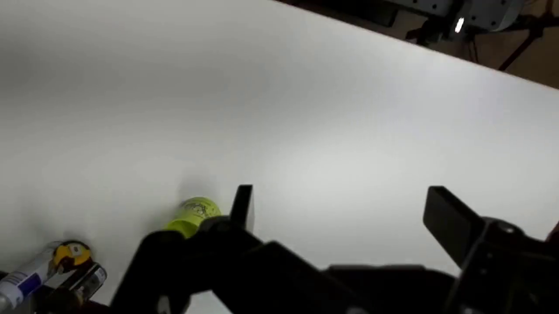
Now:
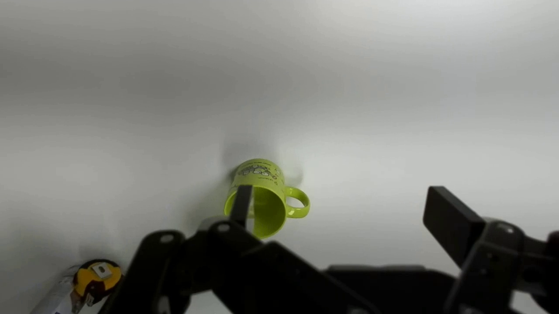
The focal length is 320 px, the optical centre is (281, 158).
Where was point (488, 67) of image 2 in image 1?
[378, 172]
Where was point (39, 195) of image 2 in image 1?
[45, 185]
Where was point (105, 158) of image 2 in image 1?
[96, 171]
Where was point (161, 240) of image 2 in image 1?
on the gripper
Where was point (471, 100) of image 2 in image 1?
[365, 192]
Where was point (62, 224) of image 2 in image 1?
[56, 209]
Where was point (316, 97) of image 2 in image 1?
[252, 165]
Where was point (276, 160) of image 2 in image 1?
[216, 200]
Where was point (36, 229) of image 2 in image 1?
[37, 208]
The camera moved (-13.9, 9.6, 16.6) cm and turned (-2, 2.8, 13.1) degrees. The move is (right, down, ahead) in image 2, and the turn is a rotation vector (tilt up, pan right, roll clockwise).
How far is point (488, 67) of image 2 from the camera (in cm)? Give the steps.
Same point in image 1: (378, 172)
Lens distortion: small
With the camera's turn undone = (378, 172) rotated by (2, -2.8, -13.1) degrees = (361, 141)
Shift in x = 361 - 488 = -127 px
Pixels from centre = 361 - 281 = 80 px
Depth = (focal length * move right - pixels from centre * move ahead) / shift = (320 * (-13.9) - 80 * 16.6) / (-127) = (-4448 - 1328) / (-127) = -5776 / (-127) = 45.5 cm
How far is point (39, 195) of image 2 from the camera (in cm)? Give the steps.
Same point in image 1: (45, 185)
Lens distortion: small
With the camera's turn undone = (45, 185) rotated by (2, -2.8, -13.1) degrees = (33, 231)
Shift in y = 231 - 195 = 36 px
Pixels from centre = 231 - 158 = 73 px
Depth = (focal length * move down - pixels from centre * move ahead) / shift = (320 * 9.6 - 73 * 16.6) / 36 = (3072 - 1211.8) / 36 = 1860.2 / 36 = 51.7 cm
